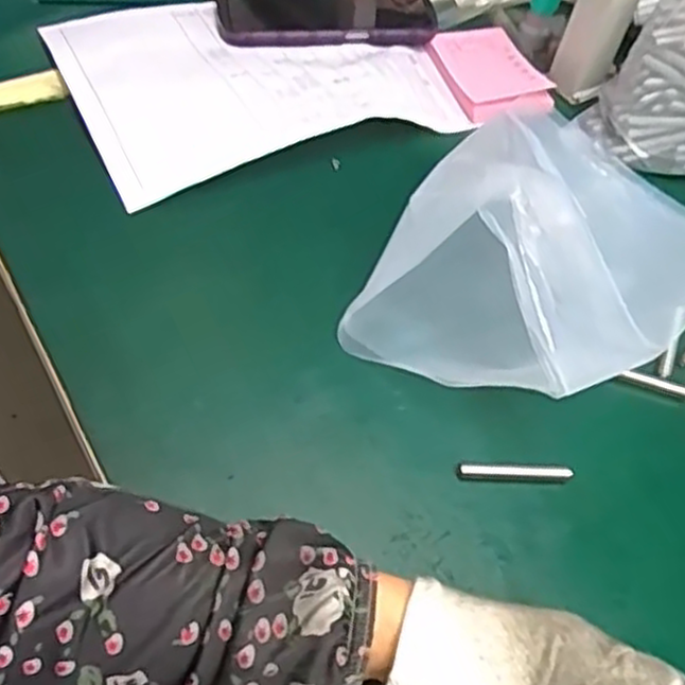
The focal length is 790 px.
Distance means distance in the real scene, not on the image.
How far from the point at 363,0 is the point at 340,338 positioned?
393 millimetres

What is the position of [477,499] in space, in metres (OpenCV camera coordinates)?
(0.067, 0.080, 0.404)

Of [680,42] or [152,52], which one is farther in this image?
[152,52]

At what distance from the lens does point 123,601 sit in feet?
0.952

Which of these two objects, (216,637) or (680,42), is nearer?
(216,637)

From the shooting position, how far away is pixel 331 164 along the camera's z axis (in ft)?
1.785

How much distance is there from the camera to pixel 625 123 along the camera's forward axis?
580 mm

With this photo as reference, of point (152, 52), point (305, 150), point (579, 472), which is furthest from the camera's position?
point (152, 52)

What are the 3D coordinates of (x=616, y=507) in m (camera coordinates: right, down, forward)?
(0.140, 0.086, 0.417)

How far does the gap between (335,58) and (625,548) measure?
0.409 m

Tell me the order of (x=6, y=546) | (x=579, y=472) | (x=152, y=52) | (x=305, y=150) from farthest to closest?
(x=152, y=52)
(x=305, y=150)
(x=579, y=472)
(x=6, y=546)

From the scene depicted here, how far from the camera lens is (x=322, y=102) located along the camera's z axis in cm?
55.1

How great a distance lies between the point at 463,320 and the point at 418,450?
0.092 meters

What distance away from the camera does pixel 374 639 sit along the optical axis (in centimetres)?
30.3

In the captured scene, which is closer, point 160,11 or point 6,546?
point 6,546

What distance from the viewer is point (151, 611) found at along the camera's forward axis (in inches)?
11.52

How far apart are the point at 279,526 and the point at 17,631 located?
0.107 metres

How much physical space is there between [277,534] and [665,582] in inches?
7.97

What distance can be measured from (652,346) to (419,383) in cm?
13.8

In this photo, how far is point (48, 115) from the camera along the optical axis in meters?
0.543

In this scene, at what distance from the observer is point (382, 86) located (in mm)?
588

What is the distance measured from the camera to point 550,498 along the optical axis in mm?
412

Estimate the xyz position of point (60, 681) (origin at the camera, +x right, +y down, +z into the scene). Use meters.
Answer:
(-0.108, 0.129, 0.290)
